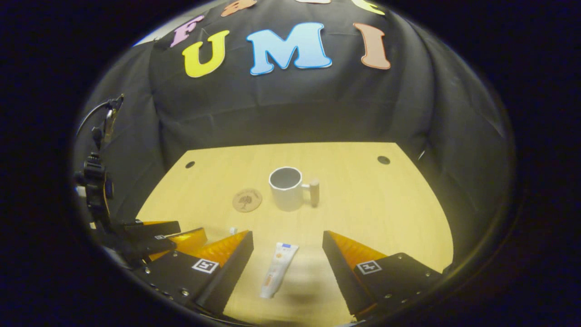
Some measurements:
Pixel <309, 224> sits 29.6 cm from the camera.
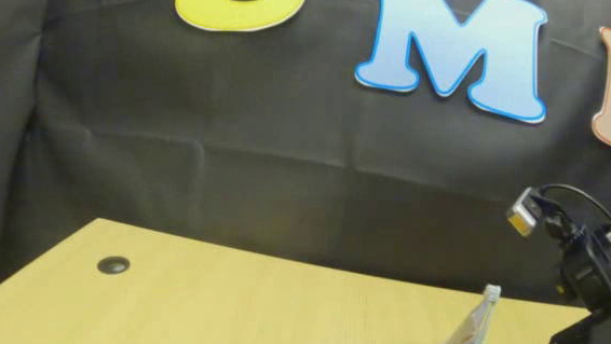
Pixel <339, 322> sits 52.0 cm from the camera.
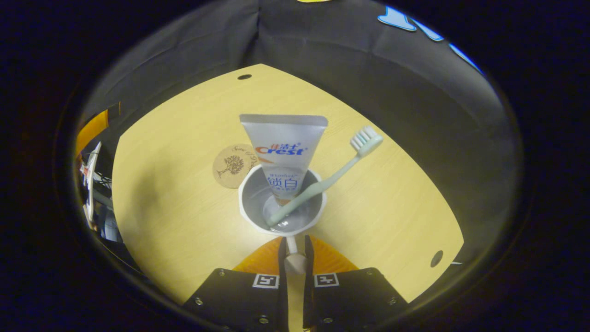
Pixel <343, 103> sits 31.4 cm from the camera.
